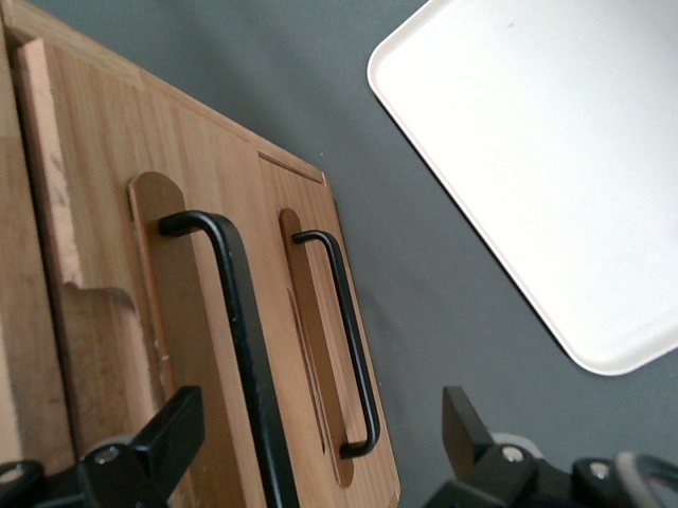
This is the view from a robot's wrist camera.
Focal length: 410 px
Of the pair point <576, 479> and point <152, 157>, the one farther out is point <152, 157>.
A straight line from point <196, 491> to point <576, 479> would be 13 centimeters long.
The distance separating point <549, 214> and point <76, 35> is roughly 36 centimeters.
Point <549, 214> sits 37 centimeters from the camera.
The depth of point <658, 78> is 34 centimeters.
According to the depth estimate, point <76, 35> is 16 centimeters from the camera.
